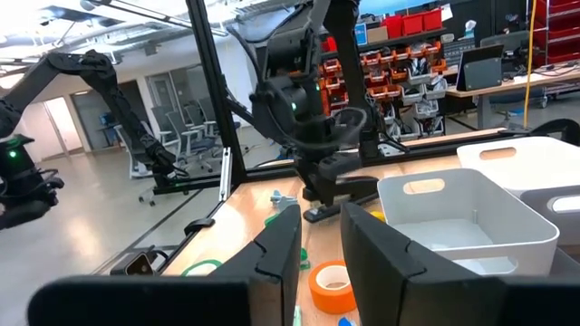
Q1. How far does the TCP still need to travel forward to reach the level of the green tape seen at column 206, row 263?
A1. Around 0.251 m

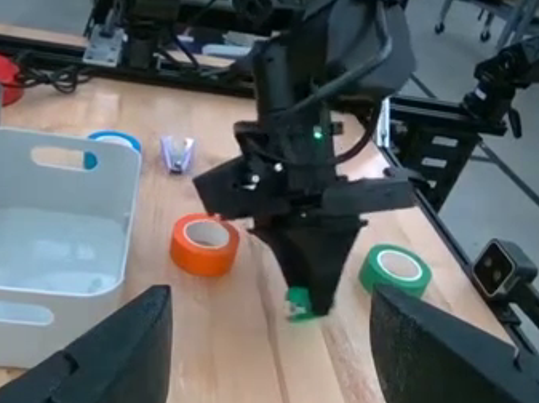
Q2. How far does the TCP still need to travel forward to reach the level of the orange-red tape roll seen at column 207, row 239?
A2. Around 0.346 m

